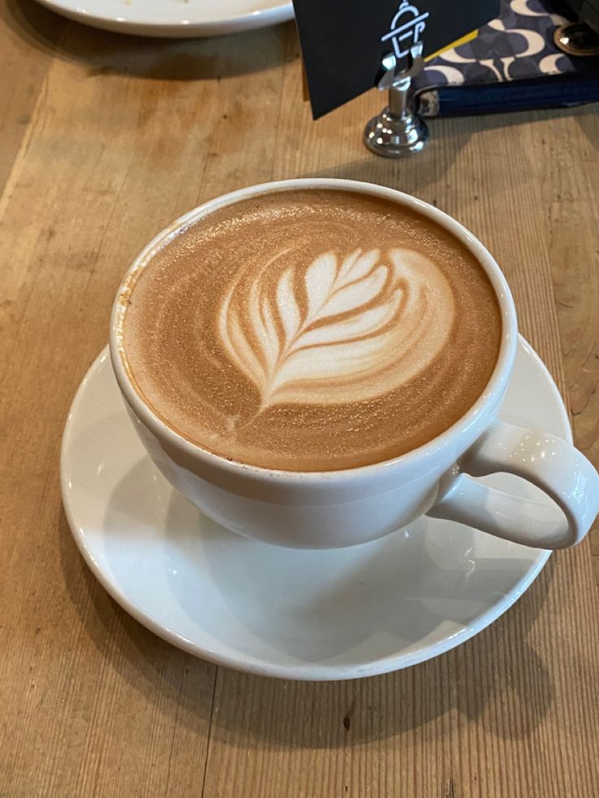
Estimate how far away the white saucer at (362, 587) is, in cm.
22.5
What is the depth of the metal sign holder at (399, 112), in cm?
36.3
